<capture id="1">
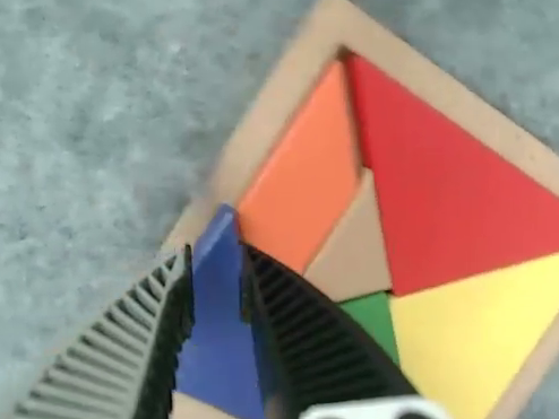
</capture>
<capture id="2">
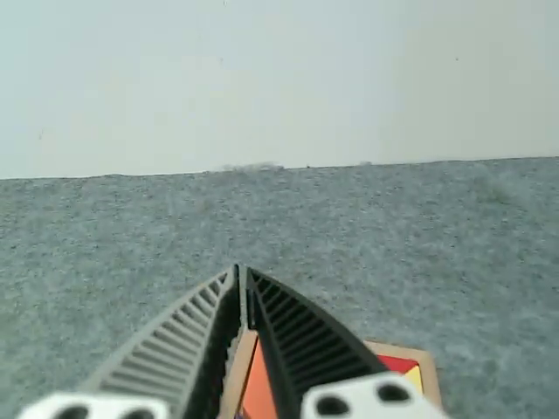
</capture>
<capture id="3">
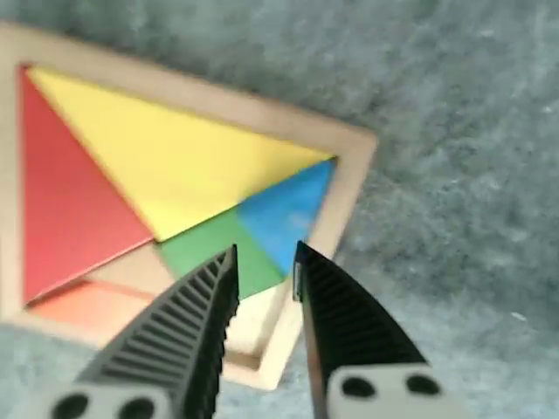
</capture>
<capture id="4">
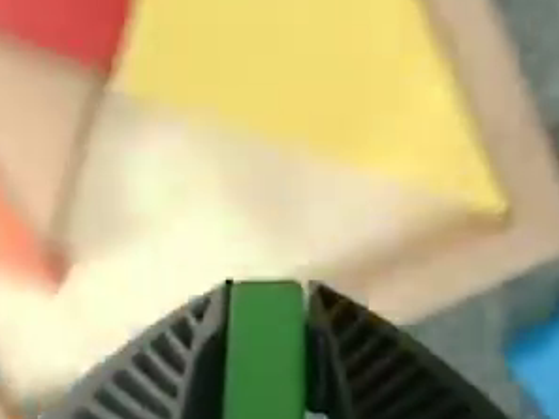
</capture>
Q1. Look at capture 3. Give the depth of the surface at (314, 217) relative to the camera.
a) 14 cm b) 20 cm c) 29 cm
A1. a

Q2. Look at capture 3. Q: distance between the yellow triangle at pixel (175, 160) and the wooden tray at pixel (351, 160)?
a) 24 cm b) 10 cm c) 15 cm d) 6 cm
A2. d

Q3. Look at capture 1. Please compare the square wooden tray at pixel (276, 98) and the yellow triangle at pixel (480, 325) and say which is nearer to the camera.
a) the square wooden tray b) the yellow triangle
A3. a

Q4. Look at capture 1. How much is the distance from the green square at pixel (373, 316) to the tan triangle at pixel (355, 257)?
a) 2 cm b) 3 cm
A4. a

